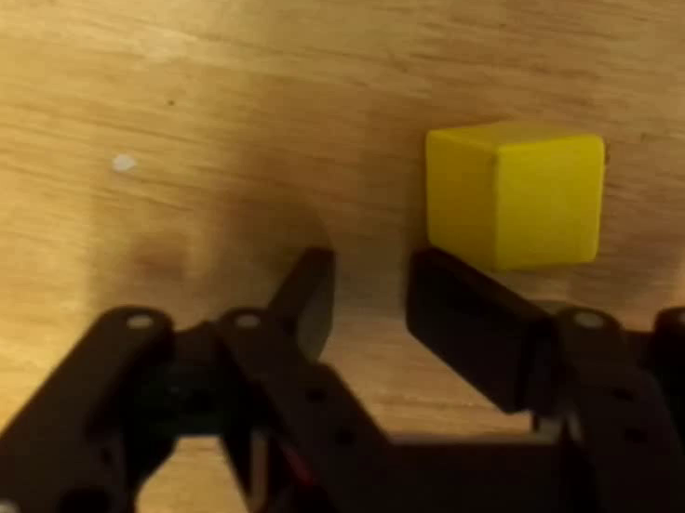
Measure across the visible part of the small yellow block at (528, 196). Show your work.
True span ≈ 3.5 cm
Endpoints: (427, 196), (601, 196)
Apparent span = 601 - 427 = 174 px
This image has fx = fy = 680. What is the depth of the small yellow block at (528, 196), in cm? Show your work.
Distance from the camera = focal length · true span / apparent span = 680 · 3.5 / 174 = 13.7 cm
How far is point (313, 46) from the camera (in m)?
0.143
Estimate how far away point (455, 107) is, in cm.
14.8
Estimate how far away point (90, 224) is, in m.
0.160
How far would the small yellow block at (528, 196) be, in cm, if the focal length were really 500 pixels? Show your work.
Distance from the camera = focal length · true span / apparent span = 500 · 3.5 / 174 = 10.1 cm
